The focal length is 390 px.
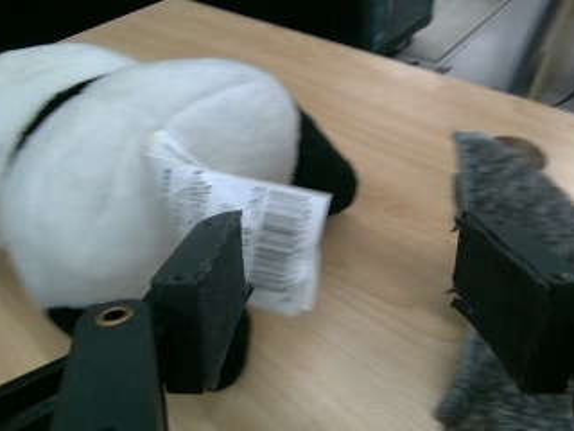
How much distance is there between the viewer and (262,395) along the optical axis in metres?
0.196

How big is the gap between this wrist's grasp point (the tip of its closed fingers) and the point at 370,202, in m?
0.171

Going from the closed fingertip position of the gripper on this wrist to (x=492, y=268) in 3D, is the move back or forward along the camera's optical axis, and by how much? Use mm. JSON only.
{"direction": "back", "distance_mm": 30}

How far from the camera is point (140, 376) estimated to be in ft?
0.178

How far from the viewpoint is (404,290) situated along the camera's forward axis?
0.741 ft

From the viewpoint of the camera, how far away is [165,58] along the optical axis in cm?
46.8

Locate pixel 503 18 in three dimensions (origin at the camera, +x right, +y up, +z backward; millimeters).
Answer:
(1099, 1000, -1885)

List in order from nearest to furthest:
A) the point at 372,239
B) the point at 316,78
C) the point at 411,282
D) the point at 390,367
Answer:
the point at 390,367 < the point at 411,282 < the point at 372,239 < the point at 316,78

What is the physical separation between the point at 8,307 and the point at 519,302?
0.283 metres

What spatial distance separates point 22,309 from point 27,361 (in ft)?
0.126

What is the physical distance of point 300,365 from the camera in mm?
204

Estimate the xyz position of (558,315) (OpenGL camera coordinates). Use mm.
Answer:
(48, -18, -65)

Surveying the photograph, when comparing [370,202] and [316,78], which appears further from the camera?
[316,78]

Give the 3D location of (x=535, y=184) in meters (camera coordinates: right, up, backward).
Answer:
(0.109, 0.014, -0.162)

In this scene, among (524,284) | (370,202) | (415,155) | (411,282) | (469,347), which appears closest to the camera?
(524,284)

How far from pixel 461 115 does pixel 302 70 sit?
173mm

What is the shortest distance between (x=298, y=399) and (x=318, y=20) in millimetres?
1453

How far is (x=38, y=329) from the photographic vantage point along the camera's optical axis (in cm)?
23.9

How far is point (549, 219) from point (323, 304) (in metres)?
0.124

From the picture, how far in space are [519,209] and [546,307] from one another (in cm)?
11.5

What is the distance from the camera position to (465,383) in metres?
0.169

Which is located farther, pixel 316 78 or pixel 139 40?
pixel 139 40

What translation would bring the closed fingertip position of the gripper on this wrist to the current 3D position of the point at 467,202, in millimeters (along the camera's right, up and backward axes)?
(66, 13, -63)

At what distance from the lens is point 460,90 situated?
14.22 inches

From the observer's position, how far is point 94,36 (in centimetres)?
53.0

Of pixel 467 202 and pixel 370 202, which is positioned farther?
pixel 370 202

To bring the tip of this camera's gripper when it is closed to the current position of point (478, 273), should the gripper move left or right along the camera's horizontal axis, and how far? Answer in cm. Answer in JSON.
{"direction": "right", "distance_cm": 2.6}
